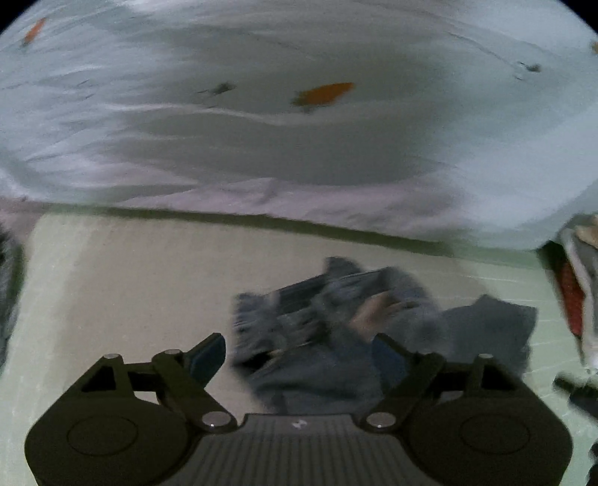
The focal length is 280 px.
### what is distance between the surface at x=478, y=258 and the surface at x=131, y=133
In cm, please.
61.3 cm

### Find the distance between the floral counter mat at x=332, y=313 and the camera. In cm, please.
no floral counter mat visible

